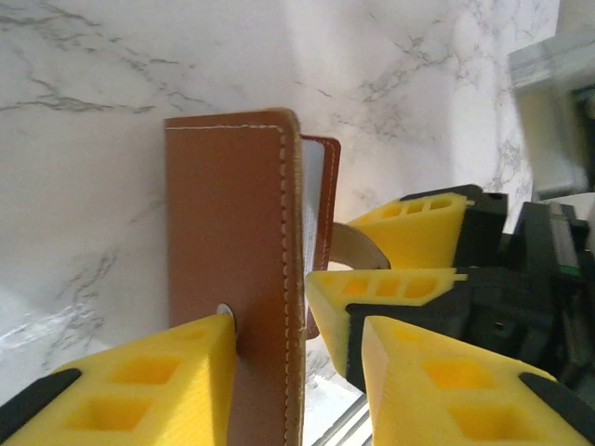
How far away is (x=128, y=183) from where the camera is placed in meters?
0.124

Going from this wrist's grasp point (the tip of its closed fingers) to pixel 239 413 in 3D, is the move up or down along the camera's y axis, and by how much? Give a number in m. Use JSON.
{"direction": "down", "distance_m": 0.027}

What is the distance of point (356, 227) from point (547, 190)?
0.090 metres

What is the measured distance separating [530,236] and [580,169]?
0.037m

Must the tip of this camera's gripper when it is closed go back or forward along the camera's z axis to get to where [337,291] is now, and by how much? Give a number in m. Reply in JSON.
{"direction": "forward", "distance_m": 0.039}

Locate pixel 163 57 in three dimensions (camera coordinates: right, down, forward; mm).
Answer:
(-45, -56, 123)

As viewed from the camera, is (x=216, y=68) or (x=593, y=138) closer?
(x=593, y=138)

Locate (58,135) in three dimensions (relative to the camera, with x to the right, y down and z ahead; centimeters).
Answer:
(-7.1, -2.6, 10.7)

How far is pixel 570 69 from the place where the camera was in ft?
0.288

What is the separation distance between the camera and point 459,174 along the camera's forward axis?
12.21 inches

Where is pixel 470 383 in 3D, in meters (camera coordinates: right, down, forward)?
(0.033, 0.031, 0.068)

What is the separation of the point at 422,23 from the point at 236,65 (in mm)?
146

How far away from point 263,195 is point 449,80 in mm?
238

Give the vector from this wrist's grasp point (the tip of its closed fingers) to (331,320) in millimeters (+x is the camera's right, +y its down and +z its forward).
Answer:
(11, 5, 34)

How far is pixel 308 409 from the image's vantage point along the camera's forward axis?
22.5 cm

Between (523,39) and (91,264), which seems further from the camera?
(523,39)

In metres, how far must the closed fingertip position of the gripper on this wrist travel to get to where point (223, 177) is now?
0.046

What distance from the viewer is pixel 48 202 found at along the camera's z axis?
0.358 feet

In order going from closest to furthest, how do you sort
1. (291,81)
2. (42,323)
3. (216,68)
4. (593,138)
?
(593,138), (42,323), (216,68), (291,81)

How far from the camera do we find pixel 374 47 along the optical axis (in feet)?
0.651

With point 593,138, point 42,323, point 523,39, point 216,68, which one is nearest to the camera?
point 593,138

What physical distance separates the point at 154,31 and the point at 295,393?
119 mm

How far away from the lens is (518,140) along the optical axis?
40.0 cm

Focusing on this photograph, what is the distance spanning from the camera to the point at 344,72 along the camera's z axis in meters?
0.186

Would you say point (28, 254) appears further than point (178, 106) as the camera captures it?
No

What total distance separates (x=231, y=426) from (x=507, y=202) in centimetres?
14.1

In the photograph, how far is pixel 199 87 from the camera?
0.441ft
